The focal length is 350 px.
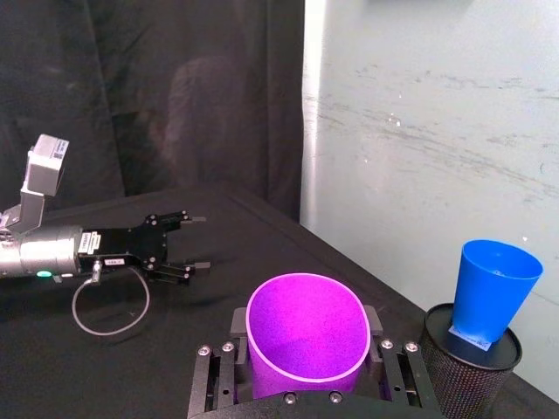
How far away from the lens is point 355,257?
1.023 meters

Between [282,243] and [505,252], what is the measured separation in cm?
38.9

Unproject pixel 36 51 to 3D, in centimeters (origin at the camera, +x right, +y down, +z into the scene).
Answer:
(-45.6, -29.7, 64.0)

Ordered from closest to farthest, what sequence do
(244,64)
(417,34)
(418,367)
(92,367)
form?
(418,367) < (92,367) < (417,34) < (244,64)

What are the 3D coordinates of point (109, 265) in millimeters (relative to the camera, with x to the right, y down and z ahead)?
(-201, 66, 406)

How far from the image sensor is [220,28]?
787 millimetres

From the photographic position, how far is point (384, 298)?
1.679 feet

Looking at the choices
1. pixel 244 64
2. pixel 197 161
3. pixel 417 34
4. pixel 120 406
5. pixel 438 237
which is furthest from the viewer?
pixel 197 161

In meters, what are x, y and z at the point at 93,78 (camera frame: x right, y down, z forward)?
(-0.384, -0.272, 0.707)

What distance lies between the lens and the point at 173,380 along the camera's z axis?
1.248 ft

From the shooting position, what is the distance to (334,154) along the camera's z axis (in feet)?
3.293

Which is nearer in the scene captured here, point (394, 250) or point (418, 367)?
point (418, 367)

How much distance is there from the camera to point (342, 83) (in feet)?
2.997

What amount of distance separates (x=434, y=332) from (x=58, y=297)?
50.2cm

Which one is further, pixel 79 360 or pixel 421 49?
pixel 421 49

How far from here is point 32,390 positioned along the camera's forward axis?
36.5 centimetres

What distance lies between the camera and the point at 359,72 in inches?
33.69

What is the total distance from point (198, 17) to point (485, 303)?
0.781 meters

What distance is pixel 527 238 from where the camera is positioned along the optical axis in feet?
1.954

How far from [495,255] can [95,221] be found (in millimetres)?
701

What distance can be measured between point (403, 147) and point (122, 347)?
2.231 ft

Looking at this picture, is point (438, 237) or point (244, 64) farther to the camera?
point (244, 64)

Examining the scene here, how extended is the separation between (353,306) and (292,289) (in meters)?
0.029
